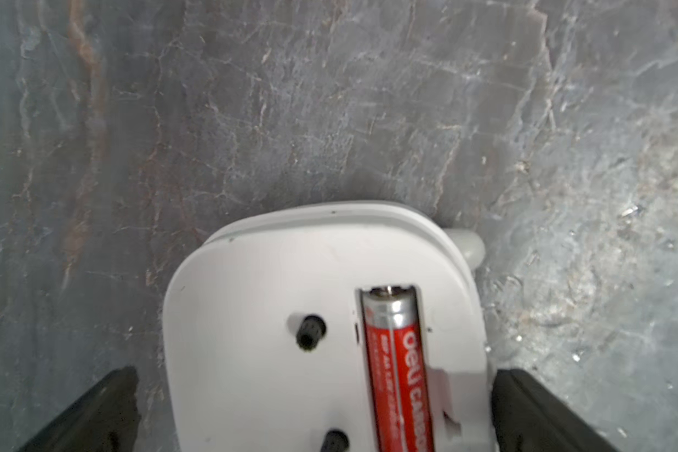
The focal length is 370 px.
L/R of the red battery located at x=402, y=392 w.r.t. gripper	Right
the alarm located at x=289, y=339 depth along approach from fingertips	0.9 cm
